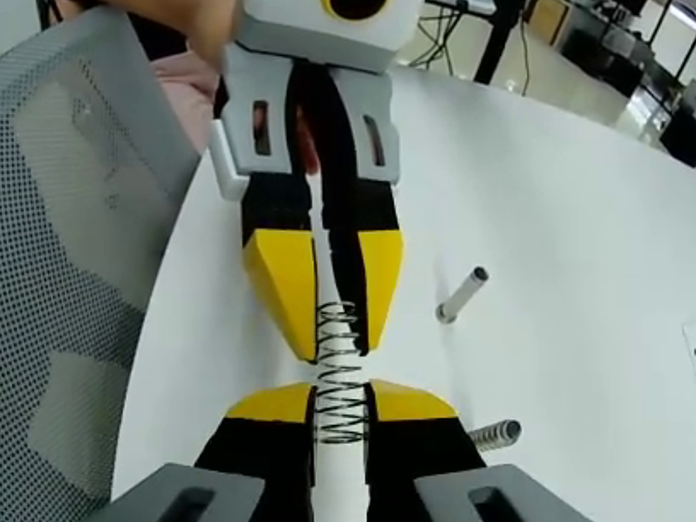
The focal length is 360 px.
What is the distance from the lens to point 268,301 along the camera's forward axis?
0.417 ft

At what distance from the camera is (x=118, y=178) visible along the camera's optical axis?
0.747 ft

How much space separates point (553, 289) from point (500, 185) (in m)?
0.136

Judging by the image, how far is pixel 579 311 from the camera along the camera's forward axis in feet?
0.959

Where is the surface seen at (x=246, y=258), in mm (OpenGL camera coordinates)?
(-37, 1, -129)

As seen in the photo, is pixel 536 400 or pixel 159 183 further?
pixel 159 183

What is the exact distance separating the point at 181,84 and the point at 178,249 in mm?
673

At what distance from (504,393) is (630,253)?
298mm

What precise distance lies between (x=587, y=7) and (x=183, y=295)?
5.628 m

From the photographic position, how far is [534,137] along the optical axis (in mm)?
466

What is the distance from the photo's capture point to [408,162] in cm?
36.4

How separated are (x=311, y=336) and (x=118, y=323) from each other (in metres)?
0.186

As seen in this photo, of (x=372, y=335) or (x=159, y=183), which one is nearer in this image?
(x=372, y=335)

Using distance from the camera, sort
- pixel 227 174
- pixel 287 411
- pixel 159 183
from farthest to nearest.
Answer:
pixel 159 183 > pixel 227 174 > pixel 287 411

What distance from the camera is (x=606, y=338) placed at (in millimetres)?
279

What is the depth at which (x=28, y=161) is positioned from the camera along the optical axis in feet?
0.490

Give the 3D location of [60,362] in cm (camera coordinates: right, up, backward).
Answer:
(-18.0, -7.0, -16.9)

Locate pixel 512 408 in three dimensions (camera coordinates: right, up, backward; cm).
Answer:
(12.0, -10.9, -22.9)

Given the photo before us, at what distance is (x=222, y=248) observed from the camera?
0.263 meters

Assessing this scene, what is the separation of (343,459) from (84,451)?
17.3cm

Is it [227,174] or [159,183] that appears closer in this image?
[227,174]

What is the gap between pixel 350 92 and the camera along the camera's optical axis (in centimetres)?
15.3

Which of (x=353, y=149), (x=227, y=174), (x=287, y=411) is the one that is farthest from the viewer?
(x=353, y=149)
